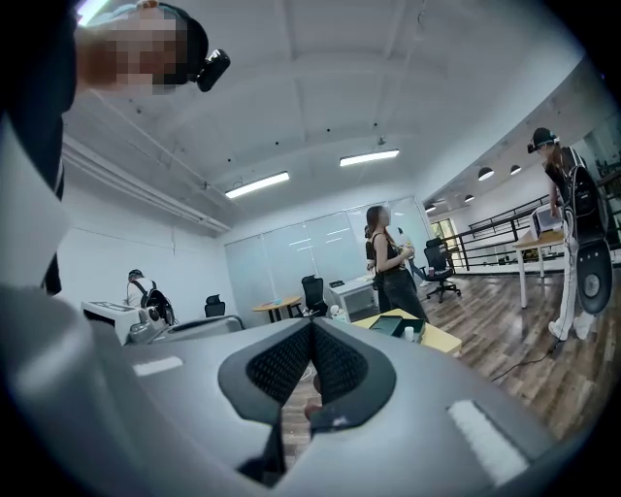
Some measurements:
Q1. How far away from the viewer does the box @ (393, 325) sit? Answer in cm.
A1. 62

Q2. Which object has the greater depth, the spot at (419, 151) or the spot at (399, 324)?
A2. spot at (419, 151)

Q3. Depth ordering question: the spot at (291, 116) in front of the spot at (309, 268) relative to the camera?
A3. Yes

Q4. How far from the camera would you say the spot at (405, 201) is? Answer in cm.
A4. 332

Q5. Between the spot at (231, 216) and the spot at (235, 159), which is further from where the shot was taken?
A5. spot at (231, 216)

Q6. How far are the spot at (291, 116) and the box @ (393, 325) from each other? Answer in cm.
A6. 301

